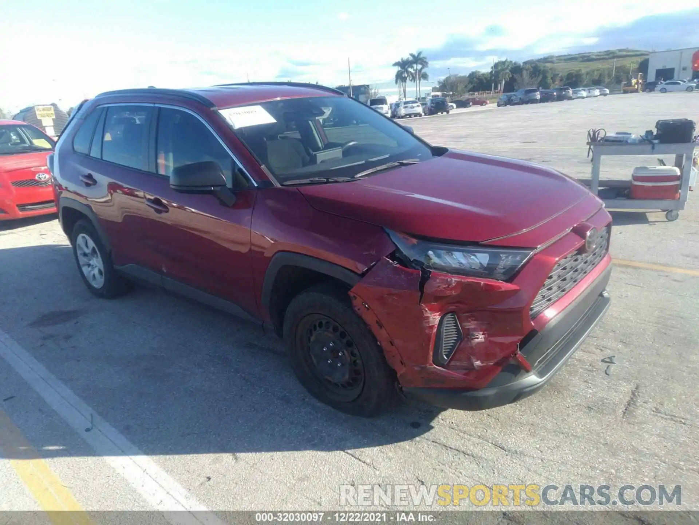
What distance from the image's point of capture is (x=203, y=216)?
3652mm

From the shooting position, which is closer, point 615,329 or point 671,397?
point 671,397

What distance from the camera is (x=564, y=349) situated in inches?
117

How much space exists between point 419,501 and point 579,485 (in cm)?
77

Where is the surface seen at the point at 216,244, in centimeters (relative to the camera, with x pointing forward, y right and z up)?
(363, -88, 12)

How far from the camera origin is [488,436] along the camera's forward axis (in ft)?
9.96

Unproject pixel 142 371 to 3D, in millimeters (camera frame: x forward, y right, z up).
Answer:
(3988, -1510, -793)

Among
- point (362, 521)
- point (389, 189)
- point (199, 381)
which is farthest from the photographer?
point (199, 381)

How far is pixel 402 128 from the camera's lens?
464cm

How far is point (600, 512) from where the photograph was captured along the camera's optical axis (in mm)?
2473

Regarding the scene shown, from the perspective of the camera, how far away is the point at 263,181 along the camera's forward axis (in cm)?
335

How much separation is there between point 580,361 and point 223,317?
110 inches

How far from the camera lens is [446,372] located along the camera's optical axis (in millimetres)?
2678

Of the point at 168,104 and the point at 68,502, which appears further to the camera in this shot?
the point at 168,104

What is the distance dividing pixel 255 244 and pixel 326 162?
2.51ft

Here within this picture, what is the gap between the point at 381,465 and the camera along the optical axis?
2.87 metres

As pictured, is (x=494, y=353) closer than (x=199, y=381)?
Yes

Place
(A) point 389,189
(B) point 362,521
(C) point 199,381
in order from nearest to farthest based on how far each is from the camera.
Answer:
(B) point 362,521 → (A) point 389,189 → (C) point 199,381

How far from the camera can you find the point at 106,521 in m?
2.61

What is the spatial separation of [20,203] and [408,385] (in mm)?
8052

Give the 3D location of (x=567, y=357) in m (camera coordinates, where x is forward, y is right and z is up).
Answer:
(2.95, 1.17, -0.51)

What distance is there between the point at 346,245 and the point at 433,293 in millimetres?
548

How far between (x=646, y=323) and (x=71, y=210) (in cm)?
522
